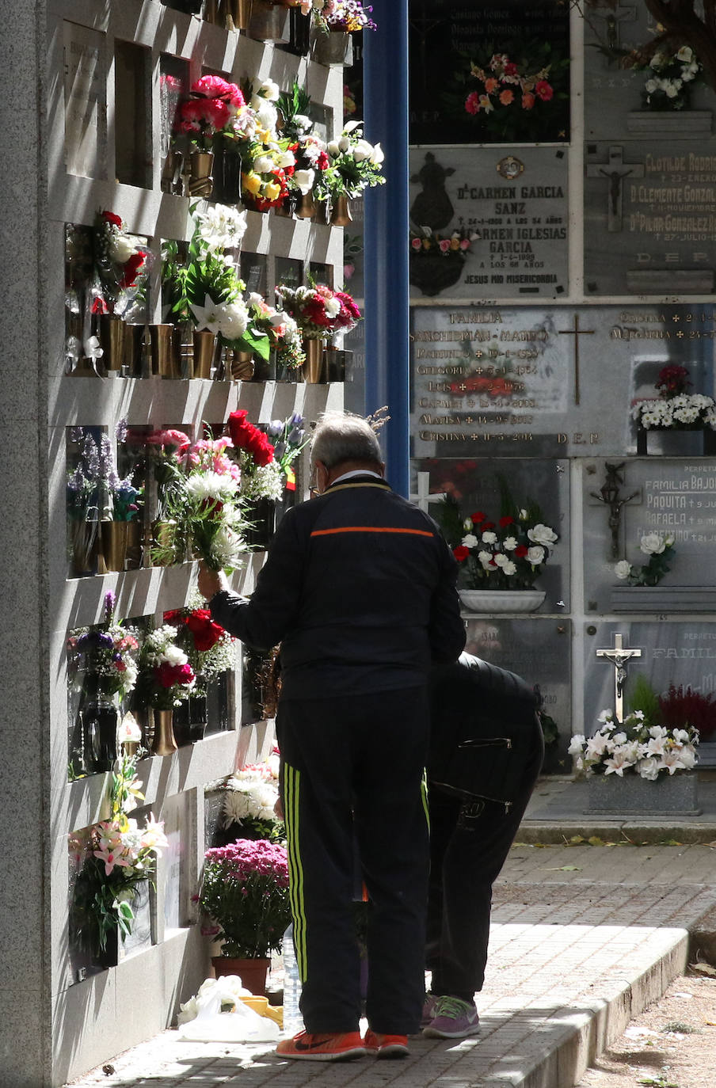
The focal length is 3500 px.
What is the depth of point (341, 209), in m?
13.016
